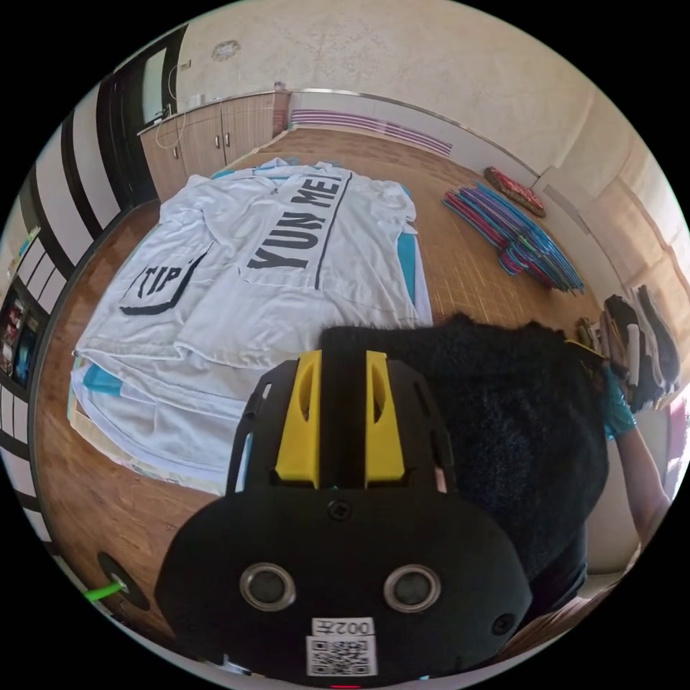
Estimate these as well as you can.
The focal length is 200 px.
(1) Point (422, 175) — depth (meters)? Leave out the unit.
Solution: 0.64
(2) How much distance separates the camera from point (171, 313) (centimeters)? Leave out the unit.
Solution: 20
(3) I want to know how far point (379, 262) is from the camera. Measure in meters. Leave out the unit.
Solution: 0.29
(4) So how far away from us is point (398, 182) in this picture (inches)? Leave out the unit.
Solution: 20
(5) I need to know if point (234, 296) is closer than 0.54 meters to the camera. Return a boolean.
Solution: true
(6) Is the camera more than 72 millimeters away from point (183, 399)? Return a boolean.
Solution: true
